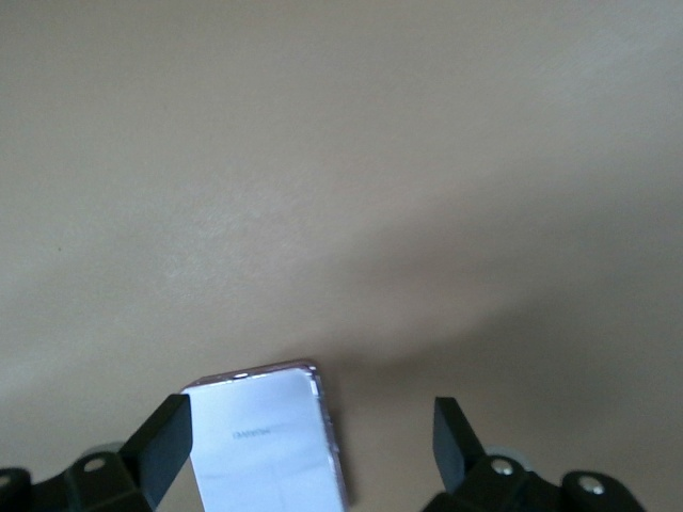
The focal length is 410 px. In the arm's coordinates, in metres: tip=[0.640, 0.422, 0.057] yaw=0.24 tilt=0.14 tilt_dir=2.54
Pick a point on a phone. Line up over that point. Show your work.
Phone: at (272, 444)
Spot straight below the gripper: (333, 367)
Gap right in the image ≈ -0.029 m
Gap up in the image ≈ -0.035 m
Image right, in the arm's axes = (cos(yaw), sin(yaw)) = (cos(0.24), sin(0.24)) = (0.971, 0.238)
Image up, in the arm's axes = (-sin(yaw), cos(yaw)) = (-0.238, 0.971)
Move = gap right · image right + gap up · image up = -0.029 · (0.971, 0.238) + (-0.035) · (-0.238, 0.971) = (-0.020, -0.041) m
Target = tip + move = (0.640, 0.422) + (-0.020, -0.041) = (0.620, 0.381) m
Length of the move = √((-0.020)² + (-0.041)²) = 0.046 m
Already lined up (within 0.02 m)? 0.046 ≥ 0.02, so no
